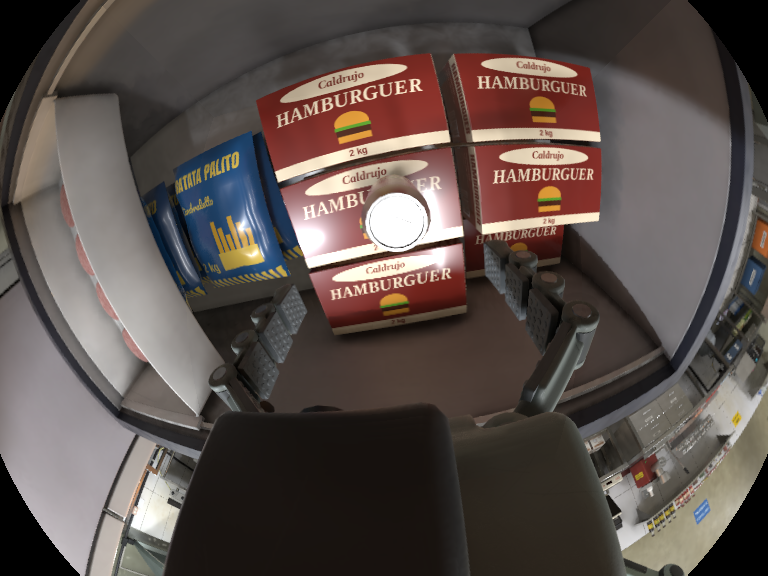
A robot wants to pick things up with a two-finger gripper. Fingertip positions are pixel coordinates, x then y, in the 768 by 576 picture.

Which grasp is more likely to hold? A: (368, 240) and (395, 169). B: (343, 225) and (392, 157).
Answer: A

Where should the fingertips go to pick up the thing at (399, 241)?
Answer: [[352, 218], [438, 206]]

